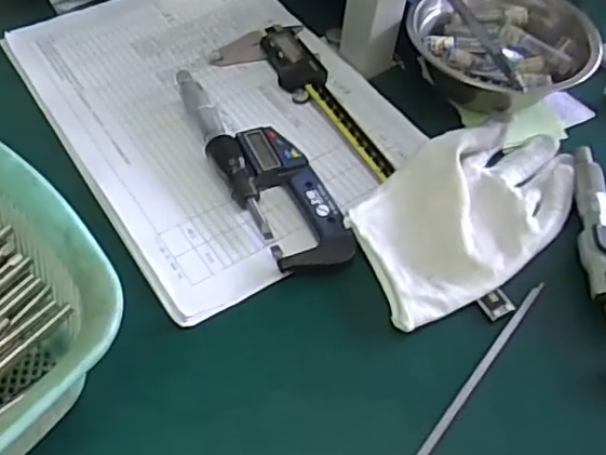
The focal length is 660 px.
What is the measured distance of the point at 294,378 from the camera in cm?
36.1

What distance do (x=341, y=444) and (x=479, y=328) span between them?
0.329 feet

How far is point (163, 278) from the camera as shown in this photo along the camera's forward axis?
0.381 metres

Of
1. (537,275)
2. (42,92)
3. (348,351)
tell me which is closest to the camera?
(348,351)

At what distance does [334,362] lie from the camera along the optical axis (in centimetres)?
36.0

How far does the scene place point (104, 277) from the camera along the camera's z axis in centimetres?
29.7

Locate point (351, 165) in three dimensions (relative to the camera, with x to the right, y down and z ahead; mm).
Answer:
(32, -41, 441)

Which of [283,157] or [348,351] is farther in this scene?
[283,157]

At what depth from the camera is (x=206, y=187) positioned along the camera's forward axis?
1.388 ft

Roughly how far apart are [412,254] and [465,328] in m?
0.049

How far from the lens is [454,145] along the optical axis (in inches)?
16.33

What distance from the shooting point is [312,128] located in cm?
46.2

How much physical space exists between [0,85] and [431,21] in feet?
1.165

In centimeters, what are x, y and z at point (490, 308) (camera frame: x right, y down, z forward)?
(10.3, 4.4, 38.5)

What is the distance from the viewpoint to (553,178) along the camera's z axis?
0.429 m

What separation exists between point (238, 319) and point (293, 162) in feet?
0.356

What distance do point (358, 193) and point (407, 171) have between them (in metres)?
0.034

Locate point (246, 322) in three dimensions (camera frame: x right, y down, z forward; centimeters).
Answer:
(-3.2, 5.2, 37.3)

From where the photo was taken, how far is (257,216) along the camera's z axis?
0.404m

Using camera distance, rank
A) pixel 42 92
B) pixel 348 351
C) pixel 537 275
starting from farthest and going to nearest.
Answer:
1. pixel 42 92
2. pixel 537 275
3. pixel 348 351

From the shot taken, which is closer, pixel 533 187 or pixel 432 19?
pixel 533 187

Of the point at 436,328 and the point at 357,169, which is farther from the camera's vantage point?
the point at 357,169

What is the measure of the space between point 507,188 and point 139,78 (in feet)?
0.876
